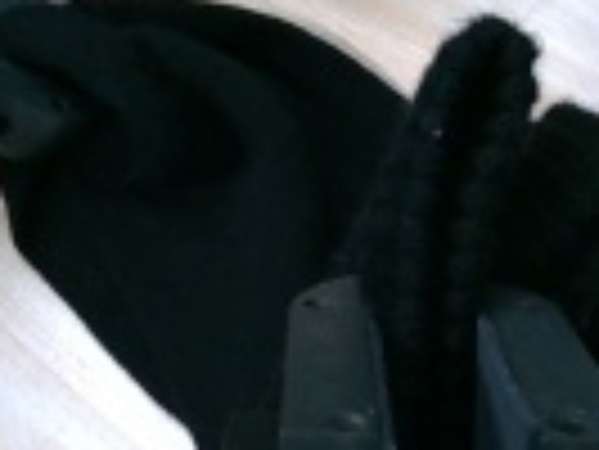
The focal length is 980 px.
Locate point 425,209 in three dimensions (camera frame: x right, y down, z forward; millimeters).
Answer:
(12, -1, 97)

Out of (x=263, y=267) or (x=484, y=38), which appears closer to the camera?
(x=484, y=38)

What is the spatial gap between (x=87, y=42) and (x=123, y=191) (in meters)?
0.031

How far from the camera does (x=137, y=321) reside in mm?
210

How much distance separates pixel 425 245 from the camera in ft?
0.315

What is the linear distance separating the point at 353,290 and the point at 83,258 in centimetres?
12.4

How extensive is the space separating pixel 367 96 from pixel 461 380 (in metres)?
0.116

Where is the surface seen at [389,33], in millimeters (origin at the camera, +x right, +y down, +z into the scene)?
(19, -40, 208)

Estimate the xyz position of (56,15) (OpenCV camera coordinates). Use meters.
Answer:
(-0.048, -0.042, 0.201)

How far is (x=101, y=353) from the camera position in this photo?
0.216m

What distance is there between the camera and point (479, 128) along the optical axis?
0.319 ft

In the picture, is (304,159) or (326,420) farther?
(304,159)

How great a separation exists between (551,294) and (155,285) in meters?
0.116

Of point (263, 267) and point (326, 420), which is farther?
point (263, 267)

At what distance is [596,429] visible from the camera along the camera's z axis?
73 mm

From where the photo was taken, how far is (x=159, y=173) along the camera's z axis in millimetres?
203

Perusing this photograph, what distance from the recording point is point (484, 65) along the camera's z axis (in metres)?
0.096

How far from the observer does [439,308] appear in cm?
9.6

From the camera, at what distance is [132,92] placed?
0.203 metres

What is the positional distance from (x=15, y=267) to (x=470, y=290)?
0.520ft

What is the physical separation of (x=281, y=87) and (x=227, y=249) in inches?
1.41
